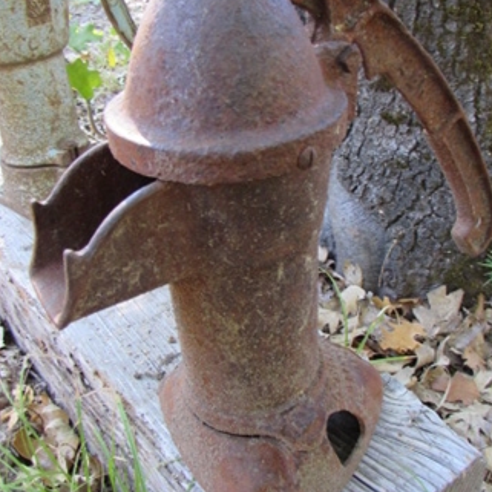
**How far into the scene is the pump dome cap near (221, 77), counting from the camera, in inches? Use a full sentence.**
The pump dome cap near (221, 77) has a depth from the camera of 20 in.

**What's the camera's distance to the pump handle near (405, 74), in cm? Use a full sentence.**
The camera sees the pump handle near (405, 74) at a depth of 64 cm.

